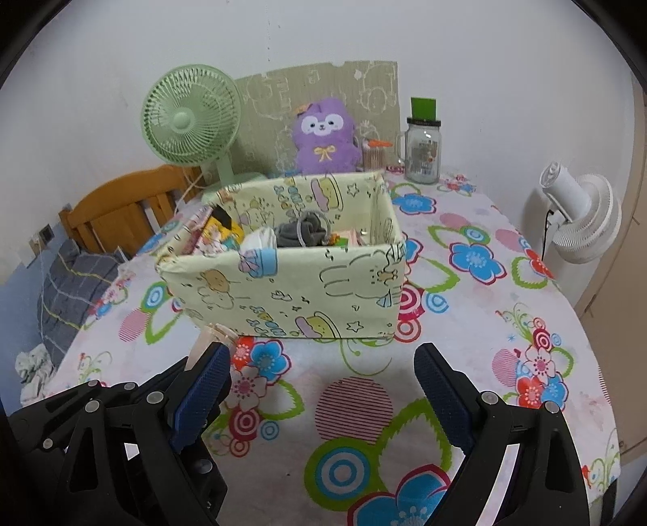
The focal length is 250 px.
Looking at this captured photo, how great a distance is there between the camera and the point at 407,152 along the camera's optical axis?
0.445 meters

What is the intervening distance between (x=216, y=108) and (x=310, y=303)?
39.9 cm

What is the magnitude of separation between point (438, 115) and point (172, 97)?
23.32 inches

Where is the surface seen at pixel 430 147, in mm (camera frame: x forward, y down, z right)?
(413, -258, 216)

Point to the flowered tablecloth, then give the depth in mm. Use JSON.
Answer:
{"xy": [485, 324], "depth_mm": 203}

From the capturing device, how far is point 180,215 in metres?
0.505

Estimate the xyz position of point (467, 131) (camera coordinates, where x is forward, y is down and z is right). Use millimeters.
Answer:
(483, -377, 379)

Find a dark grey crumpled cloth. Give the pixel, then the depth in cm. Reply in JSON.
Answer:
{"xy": [303, 232], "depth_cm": 23.6}

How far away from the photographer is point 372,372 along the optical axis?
189 millimetres

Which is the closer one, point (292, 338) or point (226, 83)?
point (292, 338)

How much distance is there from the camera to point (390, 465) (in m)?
0.130

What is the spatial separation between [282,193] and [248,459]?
0.885 feet

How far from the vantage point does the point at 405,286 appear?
0.842ft

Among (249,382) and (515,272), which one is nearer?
(249,382)

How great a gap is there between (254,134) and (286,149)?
0.098m

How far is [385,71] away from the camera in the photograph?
1.385 ft

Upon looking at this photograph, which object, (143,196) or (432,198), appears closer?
(432,198)

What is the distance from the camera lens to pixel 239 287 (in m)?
0.177

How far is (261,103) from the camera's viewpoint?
19.73 inches
